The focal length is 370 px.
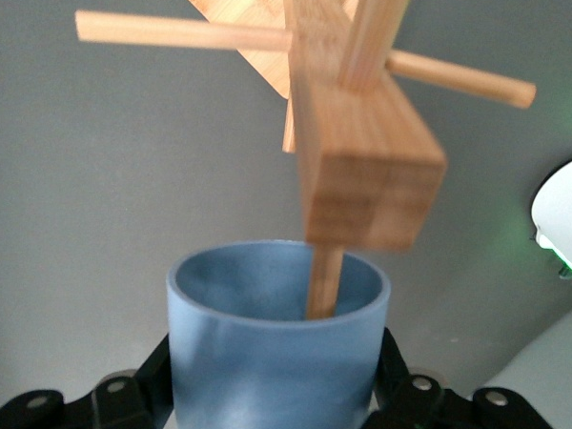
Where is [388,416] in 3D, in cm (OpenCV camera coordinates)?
(2.5, 4.9, 8.9)

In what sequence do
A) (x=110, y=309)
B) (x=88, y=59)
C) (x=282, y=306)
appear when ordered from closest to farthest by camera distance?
1. (x=282, y=306)
2. (x=88, y=59)
3. (x=110, y=309)

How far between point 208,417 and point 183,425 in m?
0.016

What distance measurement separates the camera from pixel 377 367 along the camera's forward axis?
12.9cm

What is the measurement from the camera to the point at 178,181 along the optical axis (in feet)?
1.549

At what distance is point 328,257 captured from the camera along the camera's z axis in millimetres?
98

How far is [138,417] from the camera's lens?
0.091 m

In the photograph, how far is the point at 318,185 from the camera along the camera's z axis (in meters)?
0.070

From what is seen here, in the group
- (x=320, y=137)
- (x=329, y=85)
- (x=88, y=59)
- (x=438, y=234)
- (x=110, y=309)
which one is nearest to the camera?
(x=320, y=137)

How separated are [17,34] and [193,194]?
238 mm

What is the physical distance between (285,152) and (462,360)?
64.1 cm

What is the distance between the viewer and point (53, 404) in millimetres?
102

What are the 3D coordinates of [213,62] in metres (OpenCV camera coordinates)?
(-0.075, -0.157, 0.381)

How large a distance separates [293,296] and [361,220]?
115 millimetres

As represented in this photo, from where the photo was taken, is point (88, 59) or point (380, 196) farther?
point (88, 59)

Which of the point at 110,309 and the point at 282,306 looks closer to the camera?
the point at 282,306

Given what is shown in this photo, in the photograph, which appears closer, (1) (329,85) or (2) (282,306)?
(1) (329,85)

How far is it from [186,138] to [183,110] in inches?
1.39

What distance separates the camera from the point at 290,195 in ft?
1.614

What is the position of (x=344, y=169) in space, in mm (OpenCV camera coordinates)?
(11, -8, 68)

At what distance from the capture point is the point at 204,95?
40.3 cm

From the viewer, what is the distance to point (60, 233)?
1.716ft

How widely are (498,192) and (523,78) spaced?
0.158m
